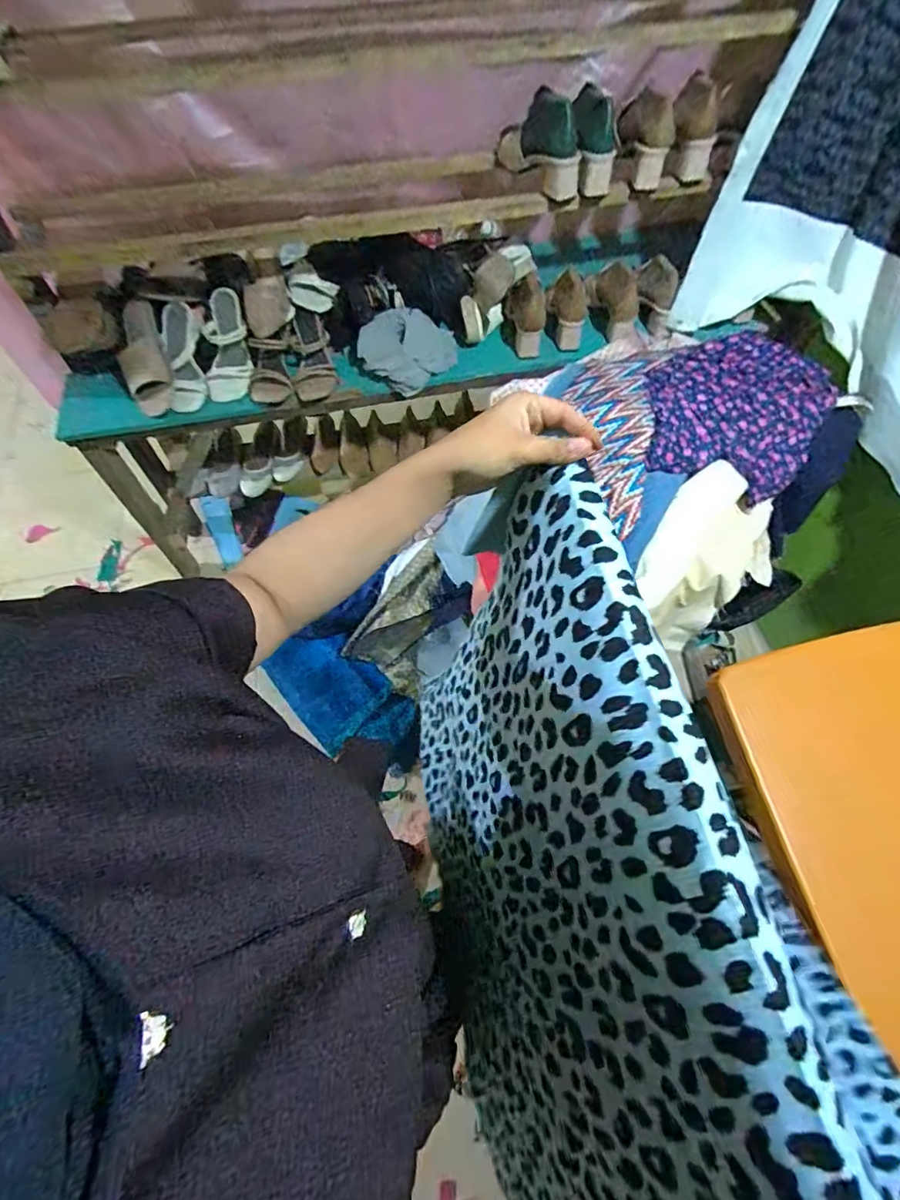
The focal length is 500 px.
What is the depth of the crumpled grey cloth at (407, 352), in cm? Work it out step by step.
Opposite edges: (374, 317), (447, 371)
Actual size ≈ 19.3 cm
Size in pixels = √((447 − 374)² + (371 − 317)²) = 91 px
Distance from the camera = focal length × actual size ÷ size in pixels = 500 × 19.3 ÷ 91 = 106.0 cm
